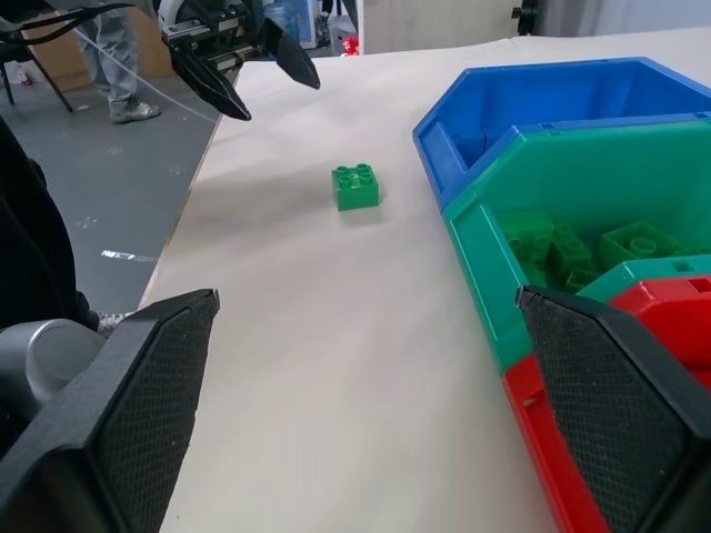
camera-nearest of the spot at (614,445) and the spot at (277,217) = spot at (614,445)
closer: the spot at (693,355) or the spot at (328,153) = spot at (693,355)
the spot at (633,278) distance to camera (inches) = 6.1
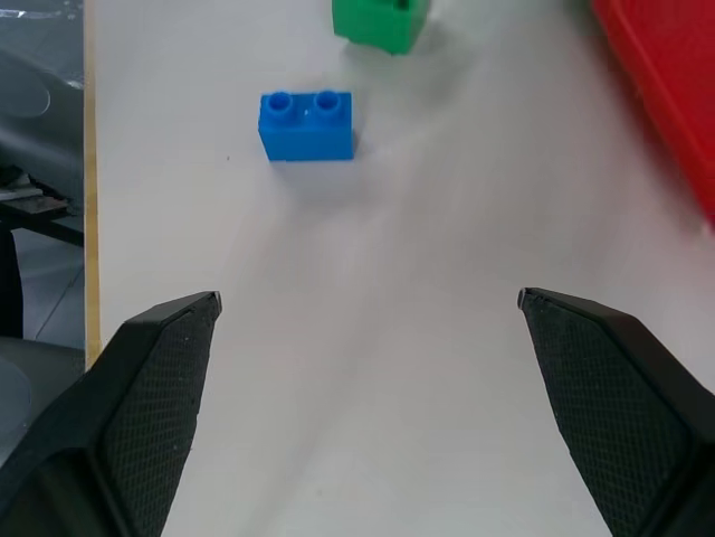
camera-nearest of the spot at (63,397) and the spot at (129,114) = spot at (63,397)
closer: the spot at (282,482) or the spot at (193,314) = spot at (193,314)
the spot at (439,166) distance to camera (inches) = 6.4
